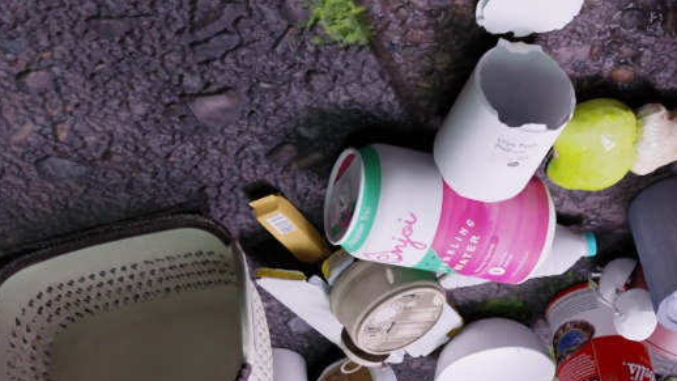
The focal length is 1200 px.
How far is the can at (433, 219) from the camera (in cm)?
92.6
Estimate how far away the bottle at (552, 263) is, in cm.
101.9
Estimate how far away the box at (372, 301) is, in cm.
106.0
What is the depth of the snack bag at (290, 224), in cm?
98.1
